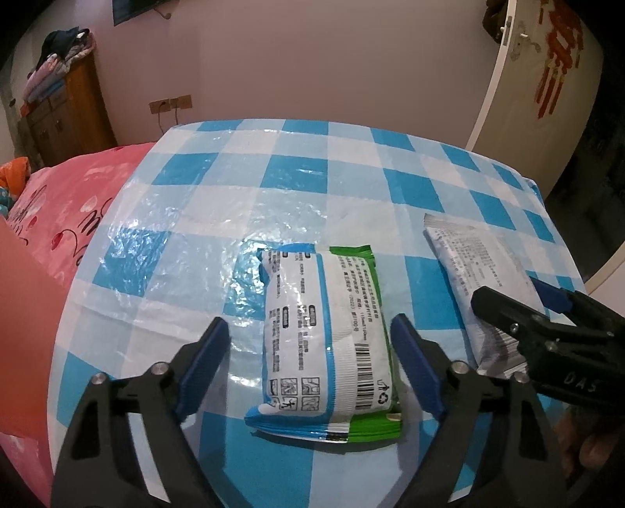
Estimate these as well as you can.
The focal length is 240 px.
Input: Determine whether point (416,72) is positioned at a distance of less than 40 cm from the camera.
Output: no
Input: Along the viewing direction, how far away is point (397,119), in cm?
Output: about 110.8 cm
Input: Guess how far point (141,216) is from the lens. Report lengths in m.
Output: about 0.162 m
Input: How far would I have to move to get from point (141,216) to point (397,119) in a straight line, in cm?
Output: about 134.2 cm
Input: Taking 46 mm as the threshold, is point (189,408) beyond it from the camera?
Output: yes
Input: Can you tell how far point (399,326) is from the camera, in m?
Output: about 0.102 m
